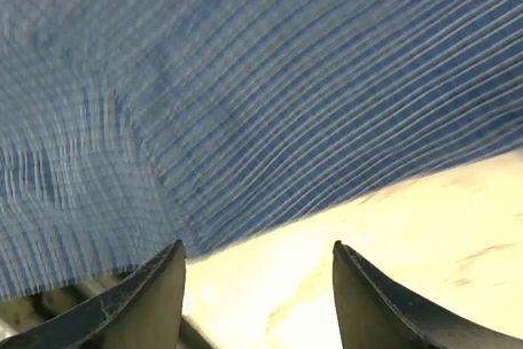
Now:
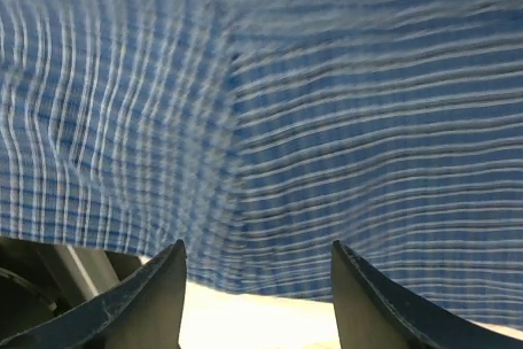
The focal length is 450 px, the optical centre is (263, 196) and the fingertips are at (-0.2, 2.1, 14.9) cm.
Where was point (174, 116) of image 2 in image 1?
[97, 147]
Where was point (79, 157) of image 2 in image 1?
[60, 205]
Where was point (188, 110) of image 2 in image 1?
[104, 139]
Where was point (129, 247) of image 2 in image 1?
[125, 265]
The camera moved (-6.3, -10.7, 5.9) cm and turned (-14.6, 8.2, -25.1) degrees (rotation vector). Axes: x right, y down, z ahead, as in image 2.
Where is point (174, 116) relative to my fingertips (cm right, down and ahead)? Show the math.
Same point in image 1: (97, 147)
Lens distortion: small
With the camera's turn undone = (97, 147) rotated by (14.6, -8.2, 25.1) degrees = (73, -73)
Shift in y = -73 - 116 = -189 px
Pixels from centre = -73 - 196 = -269 px
Depth = (focal length × move down - pixels from centre × move ahead) / shift = (450 × (-10.7) - (-269) × 5.9) / (-189) = (-4815 - (-1587.1)) / (-189) = -3227.9 / (-189) = 17.1 cm
Right of the camera = (x - centre x) × depth / focal length = (174 - 263) × 17.1 / 450 = -3.4 cm
Down from the camera = (y - centre y) × depth / focal length = (116 - 196) × 17.1 / 450 = -3.0 cm
Offset = (right, down, depth) - fingertips = (-3.4, -3.0, 17.1) - (-0.2, 2.1, 14.9) = (-3.2, -5.1, 2.2) cm
Would the fingertips close on that exact spot? no
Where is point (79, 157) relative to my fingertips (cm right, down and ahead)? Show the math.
Same point in image 1: (60, 205)
Lens distortion: small
With the camera's turn undone = (60, 205) rotated by (14.6, -8.2, 25.1) degrees = (9, -28)
Shift in y = -28 - 157 = -185 px
Pixels from centre = -28 - 196 = -224 px
Depth = (focal length × move down - pixels from centre × move ahead) / shift = (450 × (-10.7) - (-224) × 5.9) / (-185) = (-4815 - (-1321.6)) / (-185) = -3493.4 / (-185) = 18.9 cm
Right of the camera = (x - centre x) × depth / focal length = (79 - 263) × 18.9 / 450 = -7.7 cm
Down from the camera = (y - centre y) × depth / focal length = (157 - 196) × 18.9 / 450 = -1.6 cm
Offset = (right, down, depth) - fingertips = (-7.7, -1.6, 18.9) - (-0.2, 2.1, 14.9) = (-7.5, -3.7, 4.0) cm
Would the fingertips close on that exact spot? no
